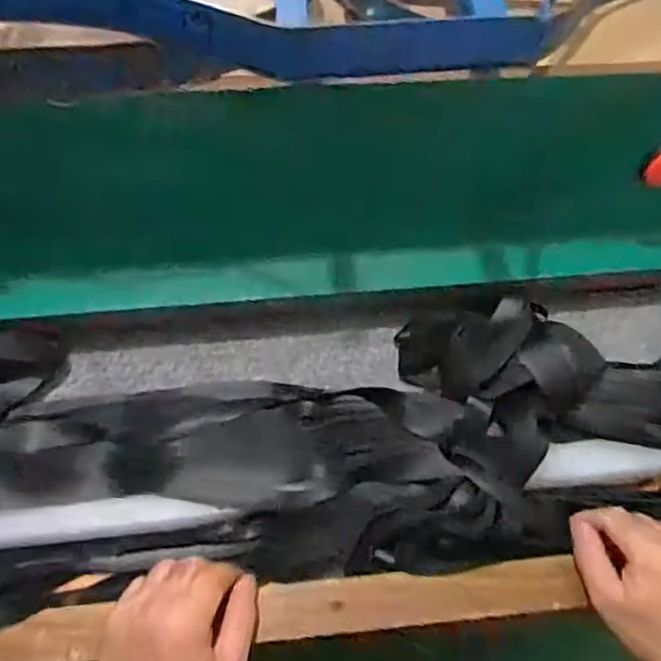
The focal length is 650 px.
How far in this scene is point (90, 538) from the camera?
50.7 cm

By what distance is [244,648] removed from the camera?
435mm

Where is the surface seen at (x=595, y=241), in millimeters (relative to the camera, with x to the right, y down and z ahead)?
(265, -86, 645)

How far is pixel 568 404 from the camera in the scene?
552 millimetres

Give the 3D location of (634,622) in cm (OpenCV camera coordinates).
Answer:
(21.7, 21.0, 45.3)

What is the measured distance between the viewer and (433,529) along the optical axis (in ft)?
1.626

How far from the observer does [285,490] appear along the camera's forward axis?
1.718 ft

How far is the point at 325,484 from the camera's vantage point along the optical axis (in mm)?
524

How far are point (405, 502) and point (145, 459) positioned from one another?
0.717 ft

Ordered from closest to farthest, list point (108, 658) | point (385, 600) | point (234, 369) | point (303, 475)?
point (108, 658), point (385, 600), point (303, 475), point (234, 369)

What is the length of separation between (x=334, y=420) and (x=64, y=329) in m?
0.255

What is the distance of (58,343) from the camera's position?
1.903 ft

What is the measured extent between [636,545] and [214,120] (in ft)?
1.622

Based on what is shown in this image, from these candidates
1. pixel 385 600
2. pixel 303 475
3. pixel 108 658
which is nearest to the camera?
pixel 108 658

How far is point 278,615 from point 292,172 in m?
0.383

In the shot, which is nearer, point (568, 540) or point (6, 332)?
point (568, 540)

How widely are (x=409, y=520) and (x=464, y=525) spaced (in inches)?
1.69

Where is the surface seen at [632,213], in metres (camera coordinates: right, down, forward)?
(0.308, -0.116, 0.658)

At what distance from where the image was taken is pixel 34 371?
575 millimetres

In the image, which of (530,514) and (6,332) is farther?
(6,332)

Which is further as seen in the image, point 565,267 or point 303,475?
point 565,267

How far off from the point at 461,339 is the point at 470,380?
0.142 feet

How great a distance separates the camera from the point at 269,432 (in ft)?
1.765
